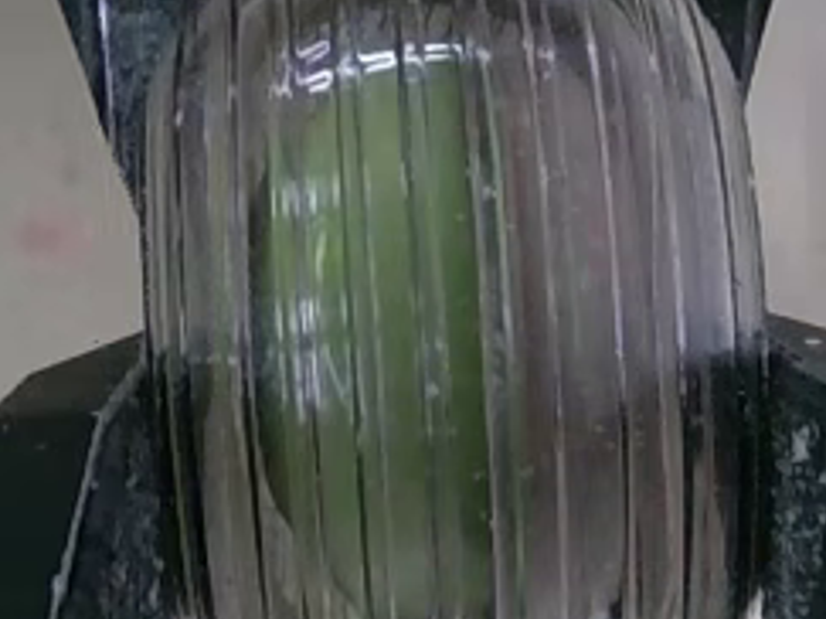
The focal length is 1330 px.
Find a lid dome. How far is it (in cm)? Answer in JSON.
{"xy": [446, 464], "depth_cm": 8.4}
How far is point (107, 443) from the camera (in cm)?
7.8
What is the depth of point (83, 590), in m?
0.070
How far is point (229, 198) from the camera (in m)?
0.090
